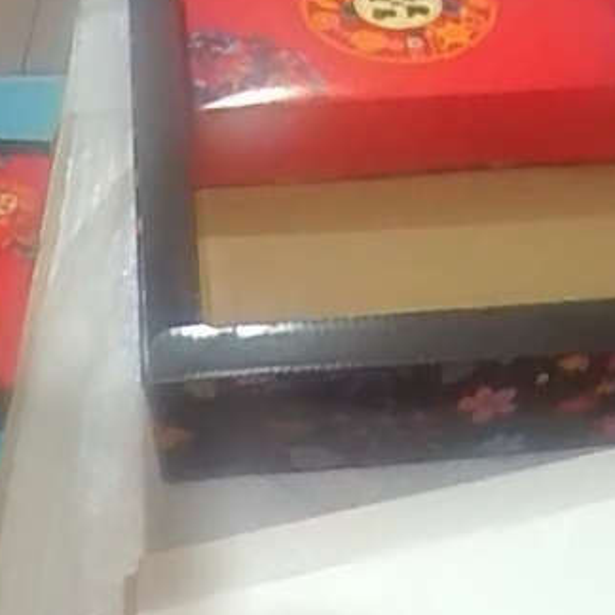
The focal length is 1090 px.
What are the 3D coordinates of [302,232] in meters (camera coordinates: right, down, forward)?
(-0.002, -0.032, 0.469)

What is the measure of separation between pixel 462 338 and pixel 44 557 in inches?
6.28

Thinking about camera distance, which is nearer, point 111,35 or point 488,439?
point 488,439

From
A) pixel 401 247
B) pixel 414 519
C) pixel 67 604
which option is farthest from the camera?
pixel 401 247

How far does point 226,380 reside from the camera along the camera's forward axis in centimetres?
33.9

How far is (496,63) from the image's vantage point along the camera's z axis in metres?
0.481

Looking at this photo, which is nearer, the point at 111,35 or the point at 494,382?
the point at 494,382

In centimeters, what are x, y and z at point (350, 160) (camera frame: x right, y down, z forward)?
(1.8, -6.4, 48.5)

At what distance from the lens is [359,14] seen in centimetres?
50.3

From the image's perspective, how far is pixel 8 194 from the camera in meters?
1.405

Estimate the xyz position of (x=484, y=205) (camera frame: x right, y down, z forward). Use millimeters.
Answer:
(76, -44, 479)

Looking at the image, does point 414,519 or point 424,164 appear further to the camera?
point 424,164

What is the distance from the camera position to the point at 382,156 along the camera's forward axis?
483mm

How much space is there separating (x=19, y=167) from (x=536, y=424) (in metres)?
1.167

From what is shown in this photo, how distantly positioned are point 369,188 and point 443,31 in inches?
3.10

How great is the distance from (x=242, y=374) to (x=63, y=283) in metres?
0.153

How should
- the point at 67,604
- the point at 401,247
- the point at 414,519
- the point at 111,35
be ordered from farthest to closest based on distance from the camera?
1. the point at 111,35
2. the point at 401,247
3. the point at 67,604
4. the point at 414,519

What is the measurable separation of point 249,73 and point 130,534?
0.207 m

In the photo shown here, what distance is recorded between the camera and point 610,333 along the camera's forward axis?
1.156ft

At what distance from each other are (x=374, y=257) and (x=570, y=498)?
170 mm

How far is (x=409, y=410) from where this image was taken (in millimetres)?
359

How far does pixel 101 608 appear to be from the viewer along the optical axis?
0.348 metres

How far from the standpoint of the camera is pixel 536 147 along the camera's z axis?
488mm
